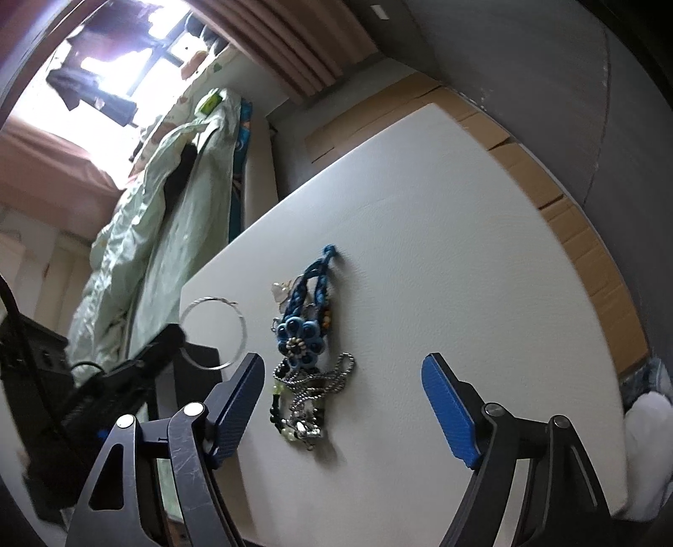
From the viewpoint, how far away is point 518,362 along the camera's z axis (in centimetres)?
11.1

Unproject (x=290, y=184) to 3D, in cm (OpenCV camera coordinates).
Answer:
(-21.8, -46.6, 106.1)

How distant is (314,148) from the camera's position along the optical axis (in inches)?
41.55

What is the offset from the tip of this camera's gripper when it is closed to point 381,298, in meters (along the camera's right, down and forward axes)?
(0.027, -0.031, 0.044)

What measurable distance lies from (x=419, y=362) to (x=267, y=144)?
122.6 cm

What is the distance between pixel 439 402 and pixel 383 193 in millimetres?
162

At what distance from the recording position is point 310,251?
223 mm

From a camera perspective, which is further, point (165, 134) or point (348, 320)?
point (165, 134)

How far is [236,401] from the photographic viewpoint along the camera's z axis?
80 millimetres

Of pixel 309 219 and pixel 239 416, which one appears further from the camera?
pixel 309 219

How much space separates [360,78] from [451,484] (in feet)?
5.21

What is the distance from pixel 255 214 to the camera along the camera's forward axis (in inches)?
27.91

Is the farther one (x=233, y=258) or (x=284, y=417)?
(x=233, y=258)

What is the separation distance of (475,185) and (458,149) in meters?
0.04

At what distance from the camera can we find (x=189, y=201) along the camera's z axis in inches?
20.85

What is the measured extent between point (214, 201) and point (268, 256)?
1.394 ft

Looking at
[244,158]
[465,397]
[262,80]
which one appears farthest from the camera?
[262,80]

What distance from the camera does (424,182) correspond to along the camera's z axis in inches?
6.94

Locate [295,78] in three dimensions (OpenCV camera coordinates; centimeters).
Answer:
(-23.9, -114.3, 104.5)

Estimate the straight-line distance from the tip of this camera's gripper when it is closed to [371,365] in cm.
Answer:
4.1

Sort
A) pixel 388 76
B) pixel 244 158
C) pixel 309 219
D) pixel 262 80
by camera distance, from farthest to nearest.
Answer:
pixel 262 80
pixel 388 76
pixel 244 158
pixel 309 219

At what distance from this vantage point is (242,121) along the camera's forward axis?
923 mm

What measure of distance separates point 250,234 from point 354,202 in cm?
14.0

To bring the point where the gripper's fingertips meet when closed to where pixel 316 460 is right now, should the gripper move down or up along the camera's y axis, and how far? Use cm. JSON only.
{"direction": "down", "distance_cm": 8.9}

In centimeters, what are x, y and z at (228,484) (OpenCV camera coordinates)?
(-11.8, 20.6, 19.9)

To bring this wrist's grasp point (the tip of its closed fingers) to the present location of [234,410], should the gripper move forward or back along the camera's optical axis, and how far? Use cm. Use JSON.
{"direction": "back", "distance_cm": 5.2}

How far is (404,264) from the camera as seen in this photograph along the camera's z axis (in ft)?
0.56
